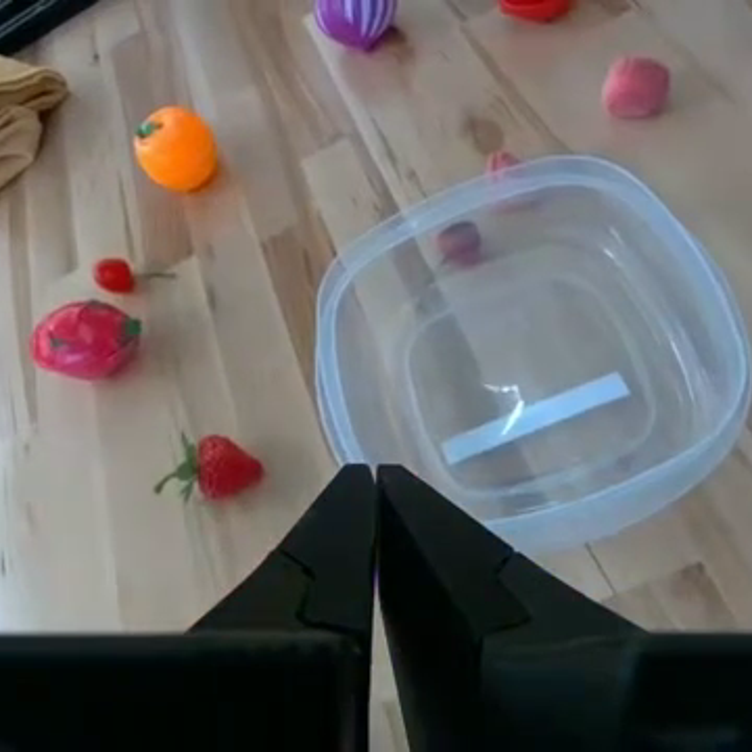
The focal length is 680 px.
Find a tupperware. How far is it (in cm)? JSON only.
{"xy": [537, 354], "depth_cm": 32.2}
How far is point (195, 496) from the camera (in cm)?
35.9
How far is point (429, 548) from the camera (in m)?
0.08
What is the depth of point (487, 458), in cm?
30.9
